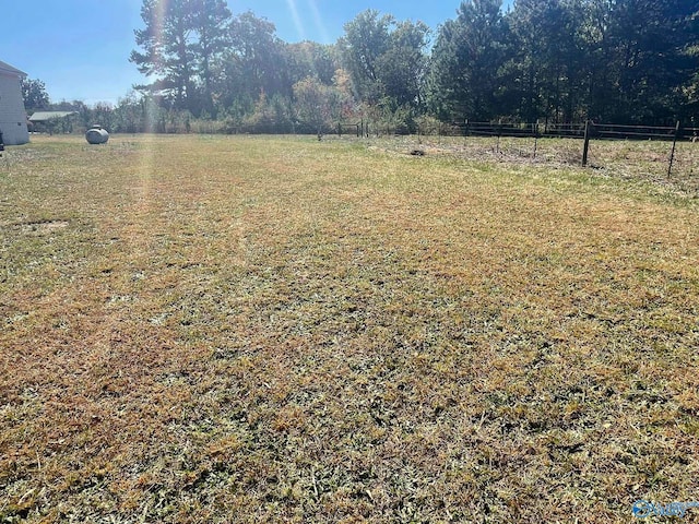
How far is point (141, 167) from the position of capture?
10.6 m

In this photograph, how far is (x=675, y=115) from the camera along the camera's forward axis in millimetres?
20656

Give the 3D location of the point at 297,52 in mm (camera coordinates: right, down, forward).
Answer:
(-5914, -23842, 45656)

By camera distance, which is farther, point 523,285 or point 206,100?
point 206,100

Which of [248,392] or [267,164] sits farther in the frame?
[267,164]

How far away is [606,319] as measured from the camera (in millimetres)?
2740

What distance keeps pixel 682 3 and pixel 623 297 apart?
26286 millimetres

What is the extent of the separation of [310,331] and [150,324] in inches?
44.5

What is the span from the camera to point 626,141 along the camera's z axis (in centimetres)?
1514

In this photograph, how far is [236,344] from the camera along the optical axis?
256 cm

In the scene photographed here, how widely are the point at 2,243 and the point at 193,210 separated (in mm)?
2268

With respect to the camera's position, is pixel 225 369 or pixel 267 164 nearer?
pixel 225 369

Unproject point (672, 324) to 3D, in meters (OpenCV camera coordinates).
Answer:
(2.13, 0.41, 2.65)

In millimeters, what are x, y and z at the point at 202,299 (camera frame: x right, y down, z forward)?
(-1160, 298, 3164)

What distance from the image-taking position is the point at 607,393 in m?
2.06

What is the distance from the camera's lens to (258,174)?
9398 millimetres

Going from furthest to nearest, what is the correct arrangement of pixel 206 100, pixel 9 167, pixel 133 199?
pixel 206 100, pixel 9 167, pixel 133 199

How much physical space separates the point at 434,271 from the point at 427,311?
0.78 meters

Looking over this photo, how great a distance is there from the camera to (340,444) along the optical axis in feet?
5.86

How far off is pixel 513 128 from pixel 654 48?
431 inches

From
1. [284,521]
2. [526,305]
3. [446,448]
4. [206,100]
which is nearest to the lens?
[284,521]

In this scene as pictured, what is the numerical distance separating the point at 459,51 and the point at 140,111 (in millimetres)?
23158

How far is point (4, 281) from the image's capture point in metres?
3.47
